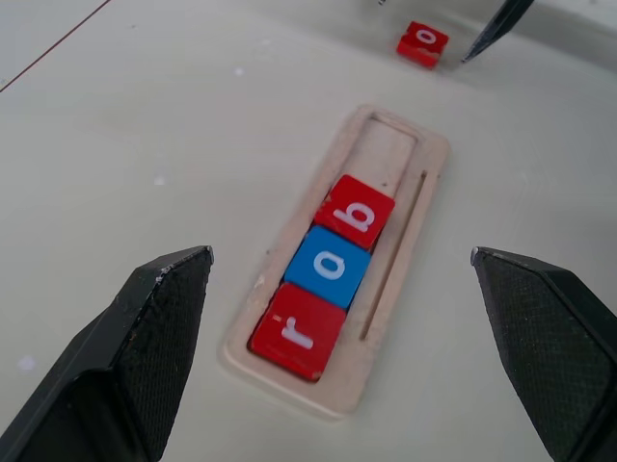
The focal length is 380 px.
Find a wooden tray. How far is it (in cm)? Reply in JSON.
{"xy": [388, 153], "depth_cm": 21.6}
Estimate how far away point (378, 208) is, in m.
0.19
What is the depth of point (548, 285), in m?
0.07
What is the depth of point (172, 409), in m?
0.08
